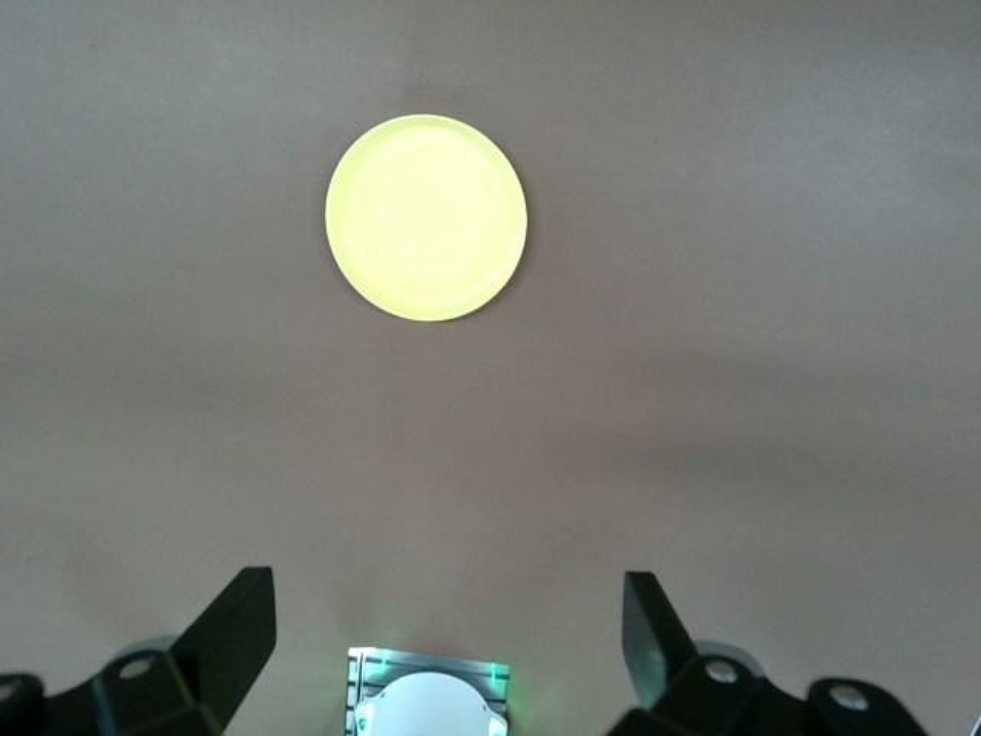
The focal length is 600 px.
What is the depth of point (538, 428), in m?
0.617
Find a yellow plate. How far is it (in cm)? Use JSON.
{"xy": [426, 220], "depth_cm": 55.8}
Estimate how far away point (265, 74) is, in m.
0.527
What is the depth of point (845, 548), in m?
0.648
